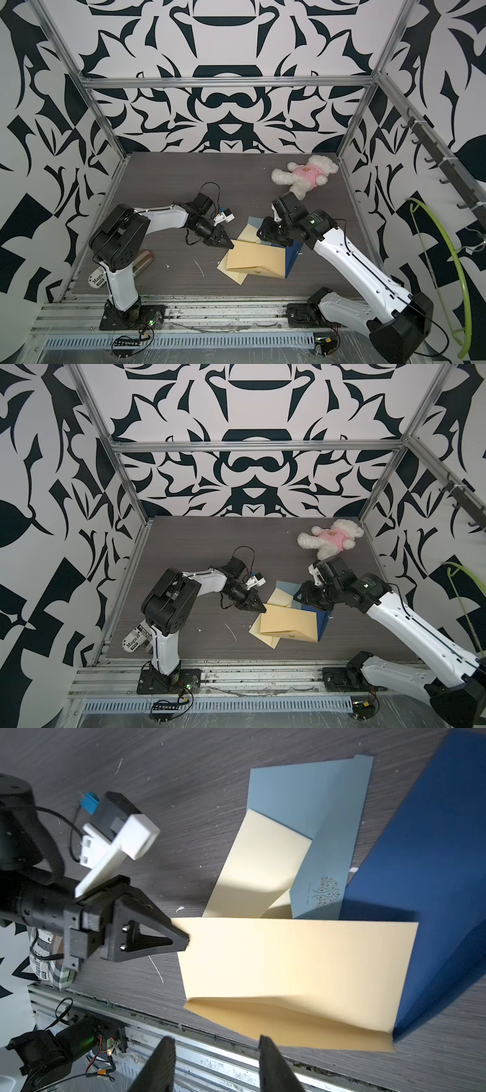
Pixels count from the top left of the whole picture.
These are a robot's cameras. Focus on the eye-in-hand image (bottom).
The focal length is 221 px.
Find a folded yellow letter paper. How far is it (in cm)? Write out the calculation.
Pixel: (292, 967)
Edges: (182, 981), (403, 987)
Size in the image = sqrt((403 - 182)^2 + (987 - 981)^2) = 221 px
Physical size: about 21.6 cm
Distance from the camera = focal length * physical size / size in the image = 221 * 21.6 / 221 = 21.6 cm
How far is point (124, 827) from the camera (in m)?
0.178
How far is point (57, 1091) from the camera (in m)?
0.677
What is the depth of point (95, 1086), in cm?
54.1
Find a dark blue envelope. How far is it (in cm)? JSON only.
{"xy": [464, 859], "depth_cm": 16.6}
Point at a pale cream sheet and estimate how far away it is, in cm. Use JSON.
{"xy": [261, 868], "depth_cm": 24.3}
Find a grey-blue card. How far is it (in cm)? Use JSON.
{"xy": [310, 796], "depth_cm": 20.8}
